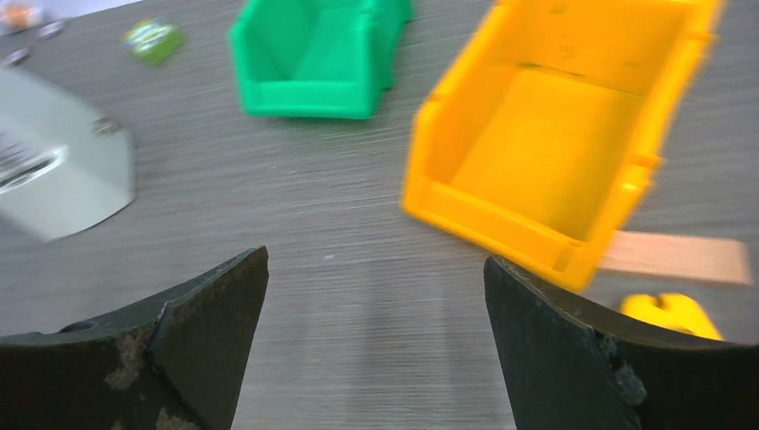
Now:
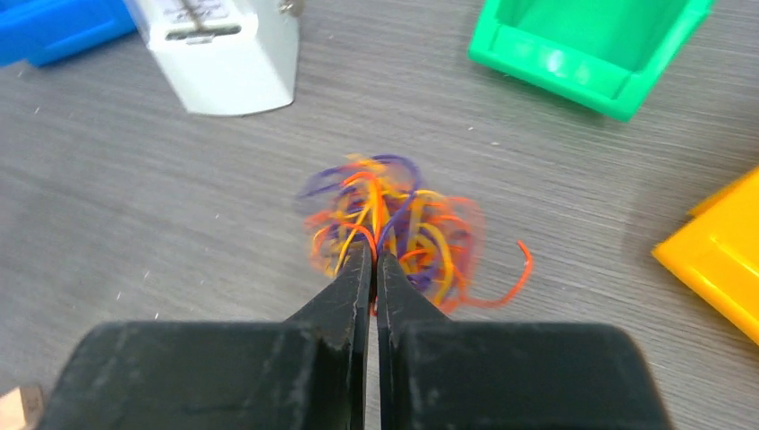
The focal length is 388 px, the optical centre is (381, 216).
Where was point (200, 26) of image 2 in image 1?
[17, 169]
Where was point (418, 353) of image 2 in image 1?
on the gripper
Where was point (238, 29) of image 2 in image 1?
[52, 160]
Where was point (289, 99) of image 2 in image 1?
[129, 199]
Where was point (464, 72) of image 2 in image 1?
[262, 126]
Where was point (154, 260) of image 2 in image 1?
hidden
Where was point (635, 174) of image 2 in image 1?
[401, 154]
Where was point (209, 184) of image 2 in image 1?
[72, 293]
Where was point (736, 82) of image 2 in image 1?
hidden
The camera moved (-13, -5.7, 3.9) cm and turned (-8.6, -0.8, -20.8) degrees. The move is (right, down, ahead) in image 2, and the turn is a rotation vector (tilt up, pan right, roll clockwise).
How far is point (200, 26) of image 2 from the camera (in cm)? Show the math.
In image 1: (17, 169)
Lens distortion: small
With the camera's turn undone = (17, 169) rotated by (8.6, 0.8, 20.8) degrees = (60, -22)
Disparity in x = 60 - 200 = -140 px
Pixels from centre = 60 - 381 = -321 px
Depth = (focal length * move right - pixels from centre * move ahead) / disparity = (388 * (-13) - (-321) * 3.9) / (-140) = (-5044 - (-1251.9)) / (-140) = -3792.1 / (-140) = 27.1 cm
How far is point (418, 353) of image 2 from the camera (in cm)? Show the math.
In image 1: it moves with the camera, so can't triangulate
Depth by eye: about 3.3 cm
